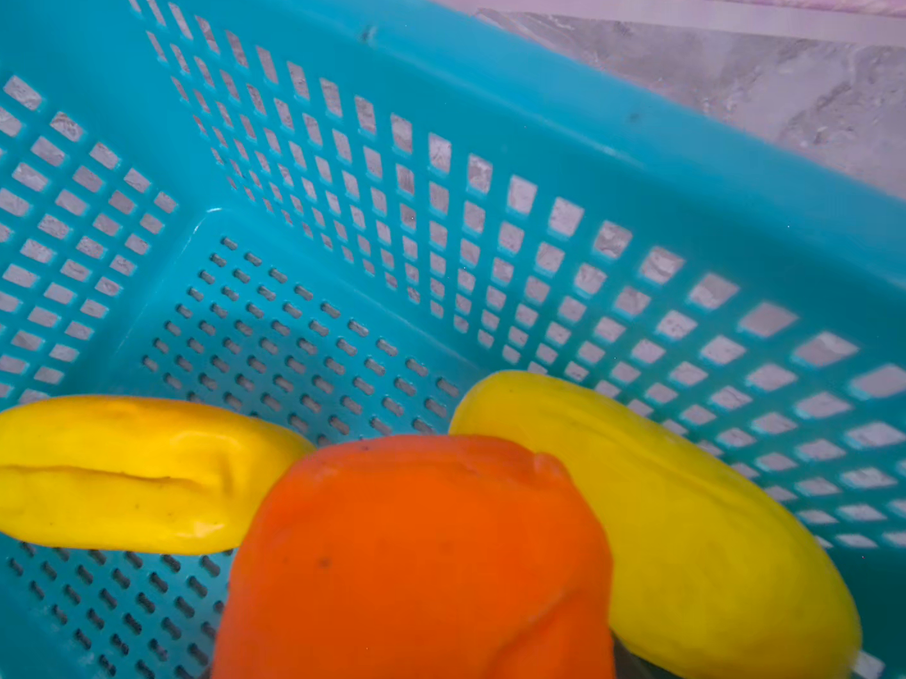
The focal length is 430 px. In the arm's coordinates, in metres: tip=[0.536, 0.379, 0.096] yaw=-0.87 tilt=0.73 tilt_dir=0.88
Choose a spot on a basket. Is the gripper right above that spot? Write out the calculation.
Basket: at (294, 210)
Spot straight below the gripper: (443, 556)
Offset right in the picture ≈ -0.051 m
Offset up in the picture ≈ 0.121 m
Picture right, in the arm's axes = (cos(yaw), sin(yaw)) = (cos(-0.87), sin(-0.87)) = (0.645, -0.764)
Picture up, in the arm's axes = (-sin(yaw), cos(yaw)) = (0.764, 0.645)
Move = offset right × picture right + offset up × picture up = -0.051 × (0.645, -0.764) + 0.121 × (0.764, 0.645) = (0.060, 0.117) m
Target = tip + move = (0.536, 0.379) + (0.060, 0.117) = (0.596, 0.496) m
Length of the move = √(0.060² + 0.117²) = 0.131 m
Lined up (within 0.02 m)? 0.131 ≥ 0.02, so no
